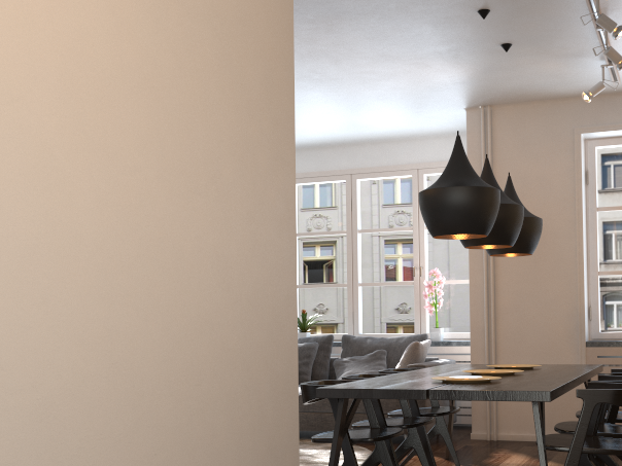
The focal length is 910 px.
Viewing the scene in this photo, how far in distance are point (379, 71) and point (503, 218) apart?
1.98 m

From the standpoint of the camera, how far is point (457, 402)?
8.18 meters

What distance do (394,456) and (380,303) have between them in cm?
6036

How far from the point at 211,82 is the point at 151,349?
2.29 feet

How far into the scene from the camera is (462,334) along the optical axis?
8.54 metres

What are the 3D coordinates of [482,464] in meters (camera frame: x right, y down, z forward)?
(1.18, 1.59, 6.13)

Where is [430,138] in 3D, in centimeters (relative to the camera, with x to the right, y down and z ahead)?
(116, -91, 885)

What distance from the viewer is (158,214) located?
6.57 ft

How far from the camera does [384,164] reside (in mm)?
9008

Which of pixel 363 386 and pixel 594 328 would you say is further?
pixel 594 328

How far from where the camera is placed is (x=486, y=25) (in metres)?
5.62

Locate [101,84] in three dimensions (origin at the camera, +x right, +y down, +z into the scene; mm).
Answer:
(-413, -291, 1840)

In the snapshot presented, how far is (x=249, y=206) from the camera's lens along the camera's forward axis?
242 cm

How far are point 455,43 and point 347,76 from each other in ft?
3.35

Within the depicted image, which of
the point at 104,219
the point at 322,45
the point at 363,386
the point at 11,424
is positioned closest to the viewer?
the point at 11,424

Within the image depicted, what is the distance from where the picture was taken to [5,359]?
1537mm

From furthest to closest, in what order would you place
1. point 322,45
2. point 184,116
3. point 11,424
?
point 322,45 → point 184,116 → point 11,424

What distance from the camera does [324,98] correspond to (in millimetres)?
7375

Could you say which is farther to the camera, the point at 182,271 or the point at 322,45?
the point at 322,45

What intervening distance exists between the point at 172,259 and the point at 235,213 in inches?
13.2

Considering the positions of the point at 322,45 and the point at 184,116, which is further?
the point at 322,45

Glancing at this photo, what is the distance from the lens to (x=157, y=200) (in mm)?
2000

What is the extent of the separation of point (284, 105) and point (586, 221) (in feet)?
17.7
